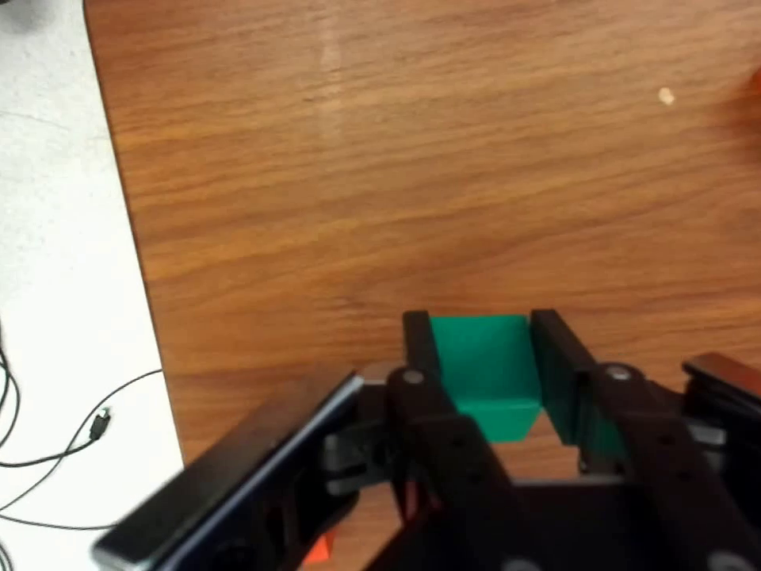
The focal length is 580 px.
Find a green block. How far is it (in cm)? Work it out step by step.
Location: (483, 343)
Edges: (478, 317), (501, 441)
Apparent size = √((501 - 478)² + (441 - 317)²) = 126 px
Physical size ≈ 3.6 cm
Depth = focal length · physical size / apparent size = 580 · 3.6 / 126 = 16.6 cm
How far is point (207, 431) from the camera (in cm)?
22.1
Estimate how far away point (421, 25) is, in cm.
19.2
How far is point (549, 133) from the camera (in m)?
0.19
